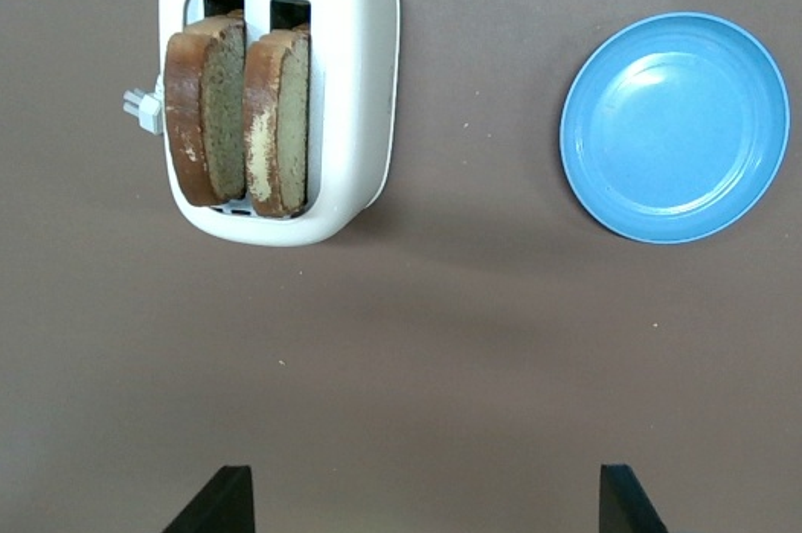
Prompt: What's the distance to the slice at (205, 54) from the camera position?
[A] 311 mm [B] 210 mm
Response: [A] 311 mm

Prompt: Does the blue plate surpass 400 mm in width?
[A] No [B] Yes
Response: [A] No

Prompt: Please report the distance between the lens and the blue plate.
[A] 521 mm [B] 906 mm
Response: [A] 521 mm

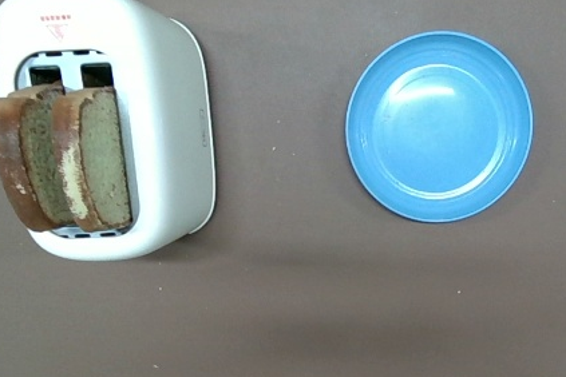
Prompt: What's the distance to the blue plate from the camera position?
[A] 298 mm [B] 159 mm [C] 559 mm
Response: [C] 559 mm

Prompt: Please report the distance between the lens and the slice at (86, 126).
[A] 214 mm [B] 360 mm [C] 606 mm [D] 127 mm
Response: [B] 360 mm

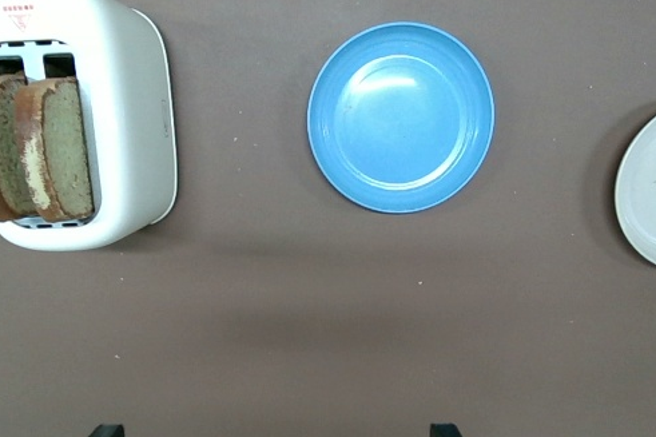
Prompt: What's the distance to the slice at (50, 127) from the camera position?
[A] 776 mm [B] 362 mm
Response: [B] 362 mm

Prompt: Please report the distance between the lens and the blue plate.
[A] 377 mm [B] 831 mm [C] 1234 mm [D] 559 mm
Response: [D] 559 mm

